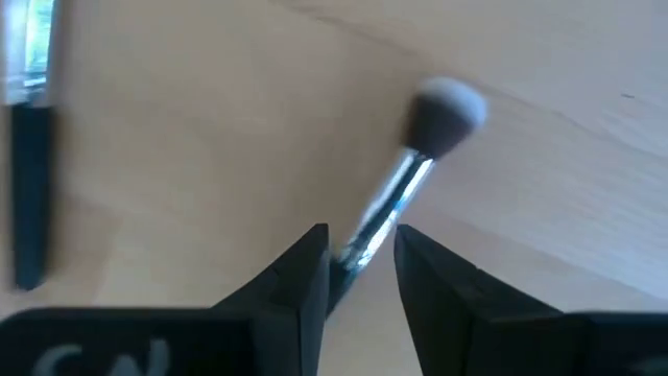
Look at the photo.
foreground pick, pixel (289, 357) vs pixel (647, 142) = pixel (289, 357)
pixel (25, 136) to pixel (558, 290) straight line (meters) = 0.223
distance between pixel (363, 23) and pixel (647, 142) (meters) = 0.113
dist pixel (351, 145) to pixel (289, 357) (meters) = 0.093
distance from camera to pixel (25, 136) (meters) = 0.134
